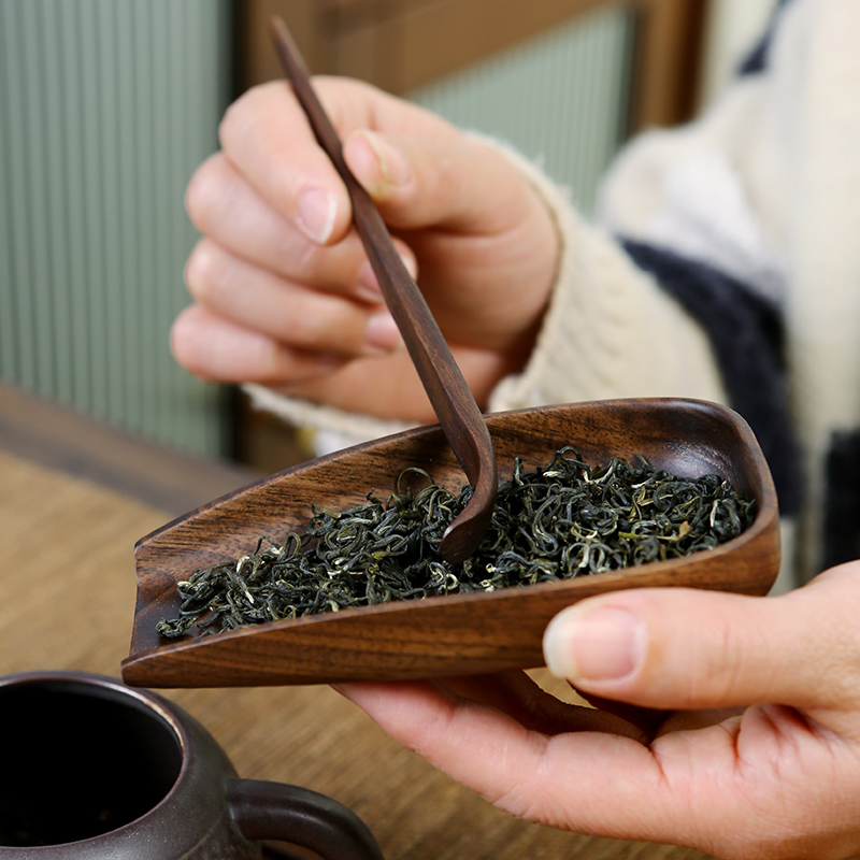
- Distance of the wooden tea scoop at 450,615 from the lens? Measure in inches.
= 10.3
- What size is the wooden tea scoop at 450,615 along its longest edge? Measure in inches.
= 4.8
